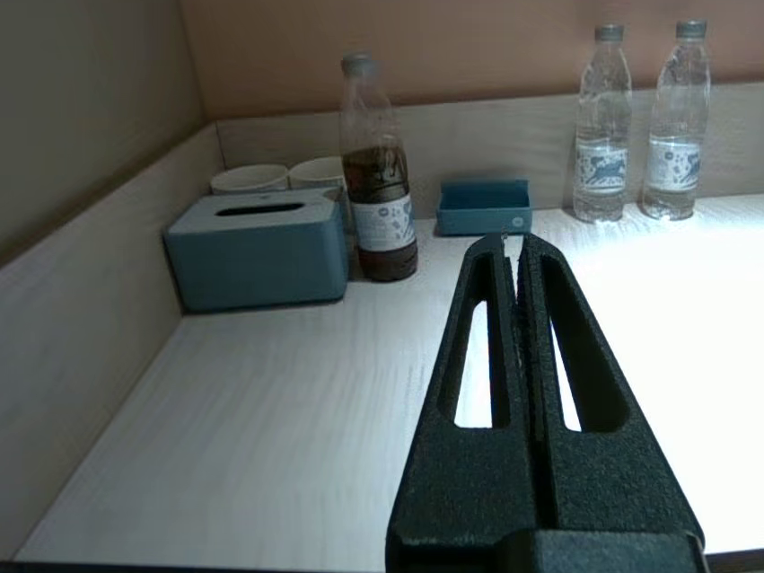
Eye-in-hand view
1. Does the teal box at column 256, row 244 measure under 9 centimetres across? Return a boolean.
False
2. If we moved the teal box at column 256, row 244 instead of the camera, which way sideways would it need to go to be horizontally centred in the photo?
Right
